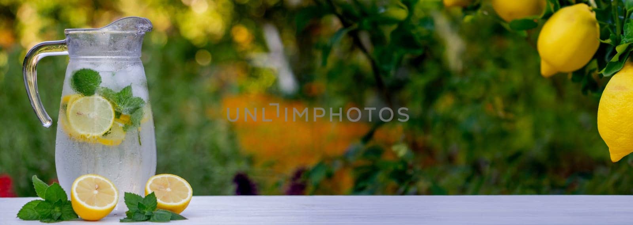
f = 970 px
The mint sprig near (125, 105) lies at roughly 1.32 m from the camera.
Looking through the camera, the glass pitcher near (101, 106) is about 1.31 m away.
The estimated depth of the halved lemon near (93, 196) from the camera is 1.25 m.
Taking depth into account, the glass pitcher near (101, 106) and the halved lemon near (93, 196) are 0.13 m apart.
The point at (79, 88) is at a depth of 1.32 m.
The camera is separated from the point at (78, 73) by 1.32 m.
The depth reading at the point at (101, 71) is 1.32 m.
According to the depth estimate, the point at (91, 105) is 1.31 m from the camera.
